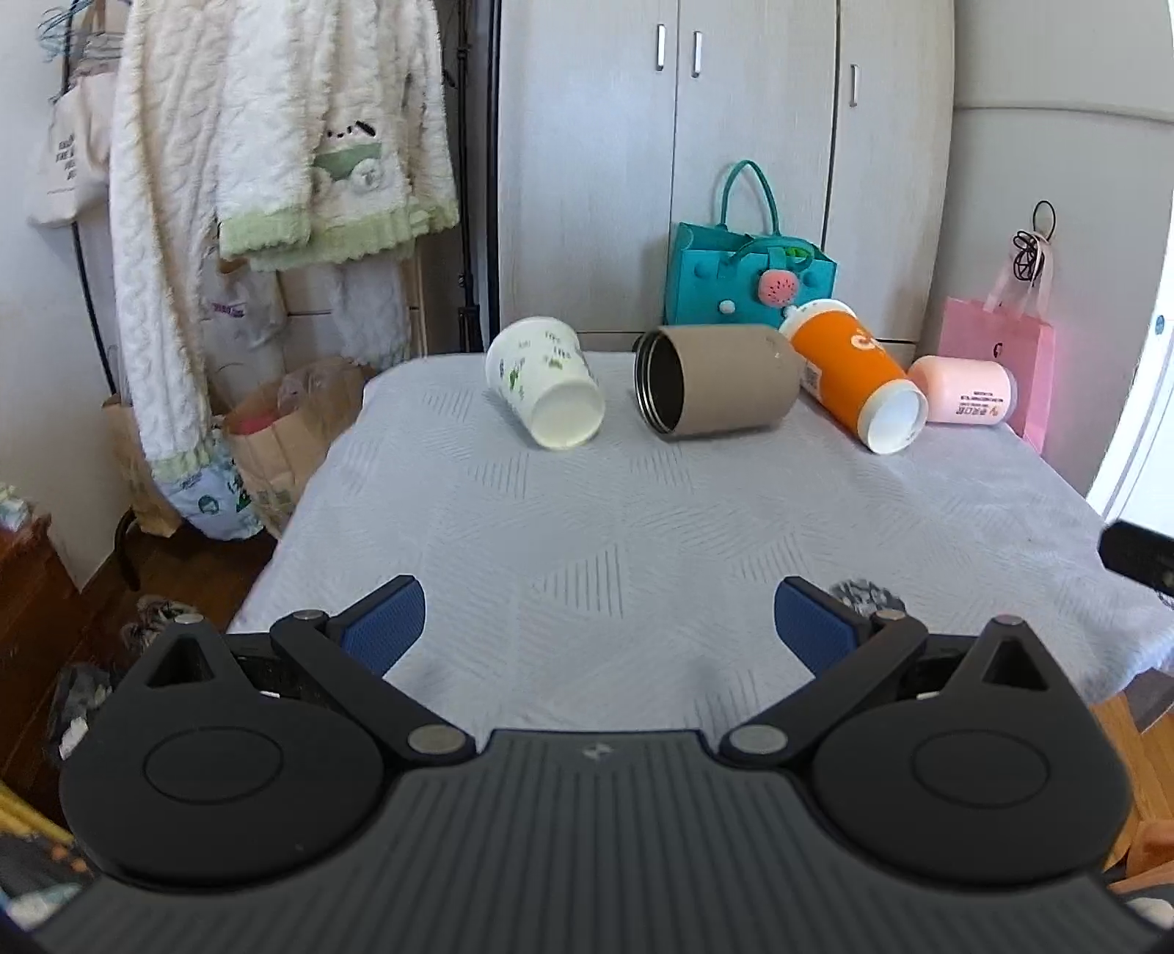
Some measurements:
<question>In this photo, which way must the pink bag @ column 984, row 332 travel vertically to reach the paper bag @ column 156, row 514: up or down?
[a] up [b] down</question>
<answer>b</answer>
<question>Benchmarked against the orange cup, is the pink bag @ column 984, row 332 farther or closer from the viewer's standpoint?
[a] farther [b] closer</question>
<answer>a</answer>
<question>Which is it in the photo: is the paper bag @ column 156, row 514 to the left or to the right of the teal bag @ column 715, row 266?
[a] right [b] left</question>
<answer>b</answer>
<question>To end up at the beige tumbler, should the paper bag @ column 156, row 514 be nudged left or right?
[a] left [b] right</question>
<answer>b</answer>
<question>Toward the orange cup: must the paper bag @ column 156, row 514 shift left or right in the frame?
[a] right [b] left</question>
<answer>a</answer>
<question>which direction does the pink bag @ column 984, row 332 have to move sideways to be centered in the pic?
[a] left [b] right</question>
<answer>a</answer>
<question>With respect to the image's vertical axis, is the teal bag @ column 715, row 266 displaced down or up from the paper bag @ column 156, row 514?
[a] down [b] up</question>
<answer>b</answer>
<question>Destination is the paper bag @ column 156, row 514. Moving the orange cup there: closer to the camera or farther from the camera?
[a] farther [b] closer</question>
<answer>a</answer>
